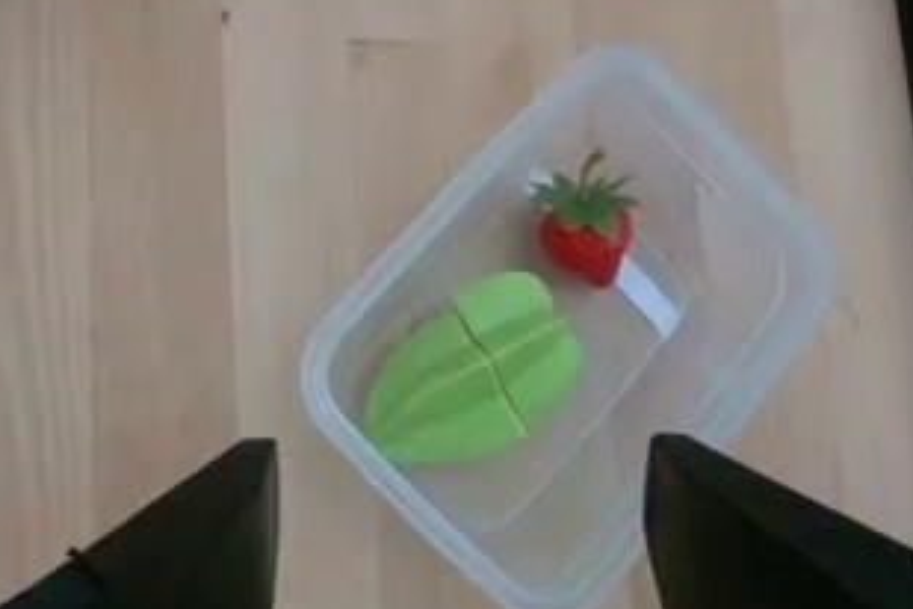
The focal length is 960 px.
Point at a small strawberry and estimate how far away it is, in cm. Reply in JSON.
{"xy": [589, 208], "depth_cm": 34.1}
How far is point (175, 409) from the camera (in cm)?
32.0
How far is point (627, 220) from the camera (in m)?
0.342
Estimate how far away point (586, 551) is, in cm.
34.6
